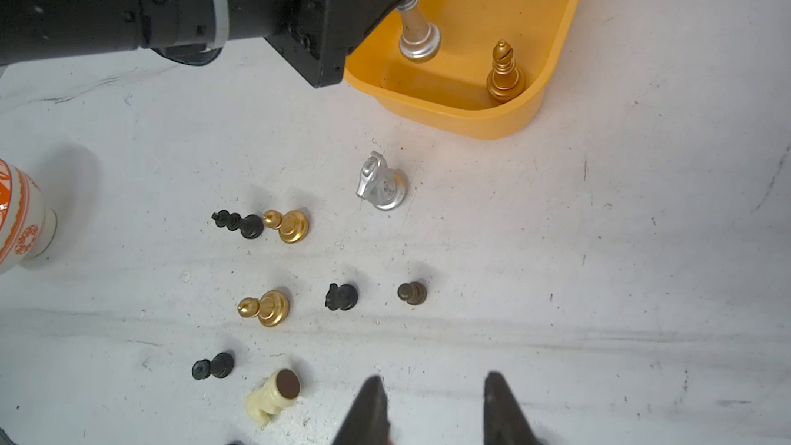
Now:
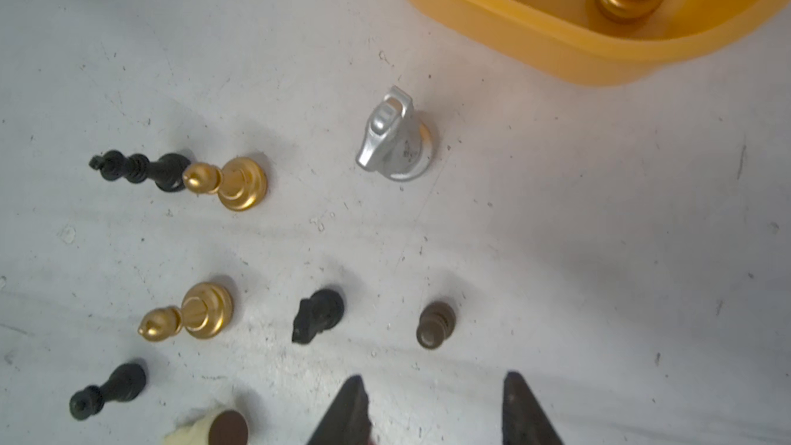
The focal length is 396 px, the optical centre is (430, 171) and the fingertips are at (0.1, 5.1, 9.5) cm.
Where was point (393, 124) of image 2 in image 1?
[374, 169]
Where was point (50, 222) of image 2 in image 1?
[174, 270]
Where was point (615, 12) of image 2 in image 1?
[499, 98]
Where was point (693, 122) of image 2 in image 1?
[555, 152]
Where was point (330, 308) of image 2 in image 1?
[349, 293]
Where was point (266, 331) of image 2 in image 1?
[310, 318]
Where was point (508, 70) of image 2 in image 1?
[446, 138]
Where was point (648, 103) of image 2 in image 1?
[528, 145]
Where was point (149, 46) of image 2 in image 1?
[237, 155]
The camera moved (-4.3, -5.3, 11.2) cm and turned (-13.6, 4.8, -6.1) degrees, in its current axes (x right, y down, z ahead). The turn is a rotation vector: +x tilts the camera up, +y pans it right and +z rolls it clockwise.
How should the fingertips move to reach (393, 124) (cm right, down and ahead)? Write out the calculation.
In image 1: (374, 169)
Lens distortion: small
With the camera's turn undone = (374, 169) rotated by (13.6, -4.8, 6.1) degrees = (343, 64)
Shift in y = 64 - 124 = -60 px
Pixels from centre = 64 - 171 = -107 px
Depth = (focal length × move down - pixels from centre × move ahead) / shift = (396 × (-5.3) - (-107) × 11.2) / (-60) = (-2098.8 - (-1198.4)) / (-60) = -900.4 / (-60) = 15.0 cm
Right of the camera = (x - centre x) × depth / focal length = (393 - 430) × 15.0 / 396 = -1.4 cm
Down from the camera = (y - centre y) × depth / focal length = (124 - 171) × 15.0 / 396 = -1.8 cm
Offset = (right, down, depth) - fingertips = (-1.4, -1.8, 15.0) - (0.1, 5.1, 9.5) = (-1.5, -6.9, 5.5) cm
Between the fingers? no
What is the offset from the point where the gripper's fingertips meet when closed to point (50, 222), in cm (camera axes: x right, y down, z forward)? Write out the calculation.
In image 1: (174, 270)
Lens distortion: small
With the camera's turn undone = (174, 270) rotated by (13.6, -4.8, 6.1) degrees = (126, 147)
Shift in x = 126 - 50 = 76 px
Pixels from centre = 126 - 430 = -304 px
Depth = (focal length × move right - pixels from centre × move ahead) / shift = (396 × (-4.3) - (-304) × 11.2) / 76 = (-1702.8 - (-3404.8)) / 76 = 1702 / 76 = 22.4 cm
Right of the camera ≈ -21.6 cm
Down from the camera ≈ 2.7 cm
Offset = (right, down, depth) - fingertips = (-21.6, 2.7, 22.4) - (0.1, 5.1, 9.5) = (-21.7, -2.4, 12.9) cm
Between the fingers? no
